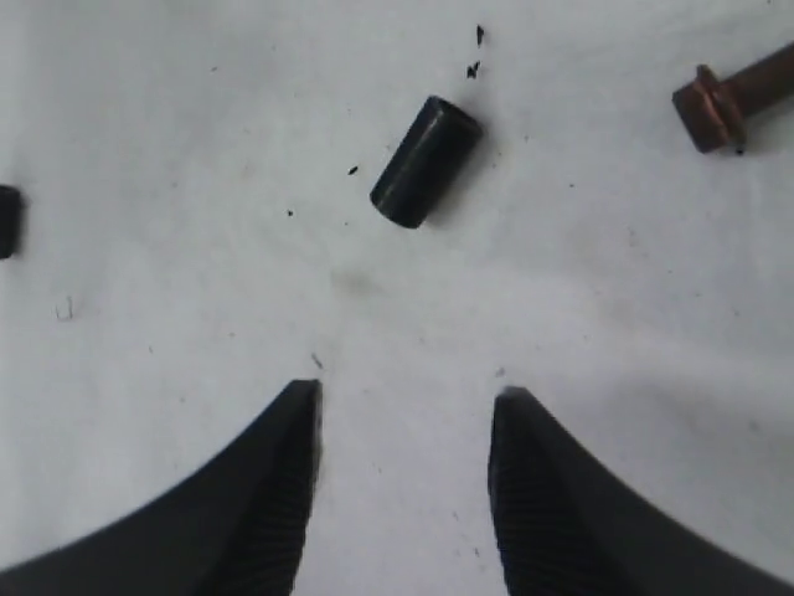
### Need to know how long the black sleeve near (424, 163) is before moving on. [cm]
3.9 centimeters

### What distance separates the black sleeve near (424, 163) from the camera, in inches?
7.2 inches

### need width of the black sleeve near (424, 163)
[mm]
20 millimeters

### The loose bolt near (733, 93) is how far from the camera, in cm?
14.5 centimeters

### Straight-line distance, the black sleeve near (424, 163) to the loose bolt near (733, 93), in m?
0.081 meters

